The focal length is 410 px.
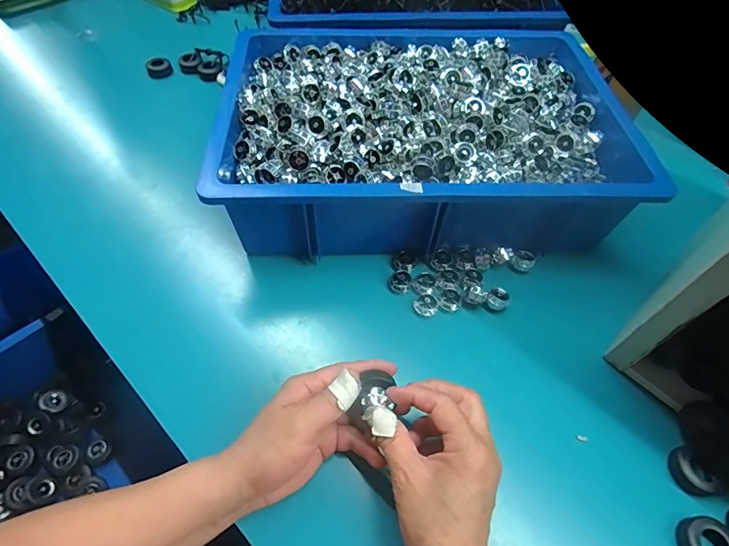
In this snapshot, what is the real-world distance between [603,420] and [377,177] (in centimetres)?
31.1

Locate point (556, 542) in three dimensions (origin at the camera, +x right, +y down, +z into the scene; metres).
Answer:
(0.149, 0.210, 0.317)

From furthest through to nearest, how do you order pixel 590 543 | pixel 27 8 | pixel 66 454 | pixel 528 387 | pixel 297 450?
1. pixel 27 8
2. pixel 66 454
3. pixel 528 387
4. pixel 590 543
5. pixel 297 450

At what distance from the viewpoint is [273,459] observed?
275 mm

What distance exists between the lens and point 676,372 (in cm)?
39.0

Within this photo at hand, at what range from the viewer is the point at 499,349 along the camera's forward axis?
41.0cm

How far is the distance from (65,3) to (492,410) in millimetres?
1137

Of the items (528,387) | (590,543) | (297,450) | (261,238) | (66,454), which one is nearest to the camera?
(297,450)

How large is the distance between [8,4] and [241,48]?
0.694 m

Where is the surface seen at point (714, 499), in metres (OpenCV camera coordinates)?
(0.292, 0.189, 0.340)

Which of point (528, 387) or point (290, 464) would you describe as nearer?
point (290, 464)

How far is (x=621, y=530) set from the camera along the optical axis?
32.3 centimetres

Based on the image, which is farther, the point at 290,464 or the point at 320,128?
the point at 320,128

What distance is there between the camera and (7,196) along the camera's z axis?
0.556 metres

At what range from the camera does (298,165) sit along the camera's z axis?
1.324ft

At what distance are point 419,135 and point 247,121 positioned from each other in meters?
0.197

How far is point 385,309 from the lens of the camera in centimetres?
43.1

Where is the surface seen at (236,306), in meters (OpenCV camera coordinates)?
(-0.134, 0.035, 0.426)

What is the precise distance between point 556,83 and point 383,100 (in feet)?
0.811

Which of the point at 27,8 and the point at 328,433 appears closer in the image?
the point at 328,433

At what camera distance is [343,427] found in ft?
1.107

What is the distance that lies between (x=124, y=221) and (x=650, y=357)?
0.599 meters

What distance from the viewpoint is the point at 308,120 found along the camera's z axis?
43.3cm
